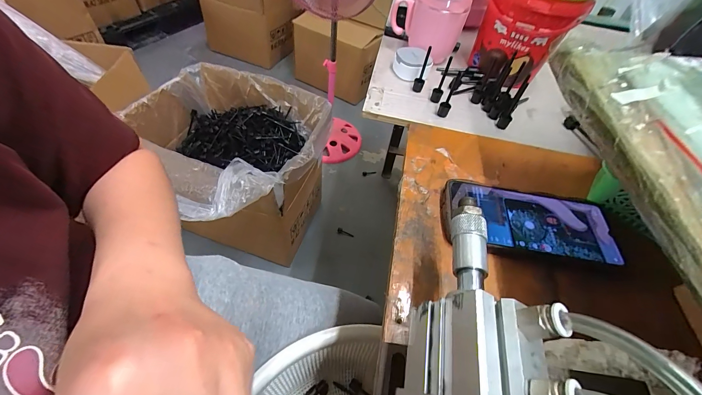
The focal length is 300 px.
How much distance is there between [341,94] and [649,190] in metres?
1.67

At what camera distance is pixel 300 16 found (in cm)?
138.6

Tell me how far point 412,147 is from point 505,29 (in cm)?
22.8

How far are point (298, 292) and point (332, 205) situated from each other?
76.5 centimetres

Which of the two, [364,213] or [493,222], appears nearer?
[493,222]

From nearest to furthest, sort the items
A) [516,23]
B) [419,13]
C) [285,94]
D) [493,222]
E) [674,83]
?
[674,83], [493,222], [516,23], [419,13], [285,94]

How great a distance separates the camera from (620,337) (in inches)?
4.73

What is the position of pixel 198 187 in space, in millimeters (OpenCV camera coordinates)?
(-309, -21, 605)

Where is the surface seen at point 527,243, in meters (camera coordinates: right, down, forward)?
(0.163, 0.043, 0.275)

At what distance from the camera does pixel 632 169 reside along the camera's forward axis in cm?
17.5

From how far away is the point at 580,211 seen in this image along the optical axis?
11.89 inches

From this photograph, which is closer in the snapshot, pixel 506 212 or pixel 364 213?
pixel 506 212

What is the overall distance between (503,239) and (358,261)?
30.75 inches

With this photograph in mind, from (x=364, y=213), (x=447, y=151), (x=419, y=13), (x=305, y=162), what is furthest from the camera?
(x=364, y=213)

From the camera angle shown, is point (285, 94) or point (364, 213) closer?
point (285, 94)

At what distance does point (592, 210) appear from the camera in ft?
1.00

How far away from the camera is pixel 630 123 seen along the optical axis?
0.625 ft

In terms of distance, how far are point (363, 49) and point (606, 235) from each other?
51.79 inches

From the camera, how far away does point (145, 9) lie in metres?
1.78

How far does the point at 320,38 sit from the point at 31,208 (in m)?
1.42

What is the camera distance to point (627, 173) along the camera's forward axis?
177mm

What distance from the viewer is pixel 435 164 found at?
34.5 centimetres

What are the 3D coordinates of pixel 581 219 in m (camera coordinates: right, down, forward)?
(0.229, 0.022, 0.296)
